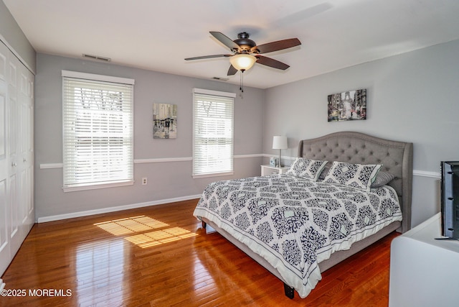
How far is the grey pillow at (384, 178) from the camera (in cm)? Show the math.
Opposite edges: (371, 187), (390, 172)
Actual size ≈ 31.6 cm
Apparent size = √((390 − 371)² + (187 − 172)²) = 24 px
Focal length ≈ 230 px
Depth = focal length × actual size / apparent size = 230 × 31.6 / 24 = 302.8 cm
